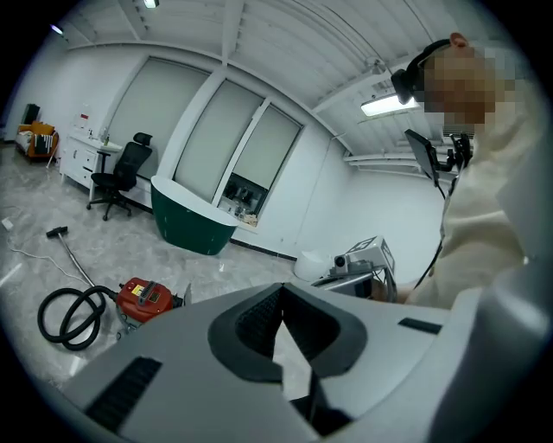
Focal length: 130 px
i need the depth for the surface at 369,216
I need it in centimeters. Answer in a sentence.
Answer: The surface at 369,216 appears at a camera distance of 206.0 centimeters.
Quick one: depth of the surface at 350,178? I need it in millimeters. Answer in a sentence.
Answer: Relative to the camera, the surface at 350,178 sits at a depth of 2701 millimeters.
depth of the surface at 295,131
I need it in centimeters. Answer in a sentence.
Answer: From the lens, the surface at 295,131 is about 217.2 centimeters away.
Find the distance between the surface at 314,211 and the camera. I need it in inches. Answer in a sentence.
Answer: The surface at 314,211 appears at a camera distance of 103.2 inches.
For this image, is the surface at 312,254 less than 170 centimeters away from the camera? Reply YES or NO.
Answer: NO.
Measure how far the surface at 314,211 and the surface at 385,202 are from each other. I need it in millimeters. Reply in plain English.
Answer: Straight-line distance, the surface at 314,211 to the surface at 385,202: 1353 millimeters.
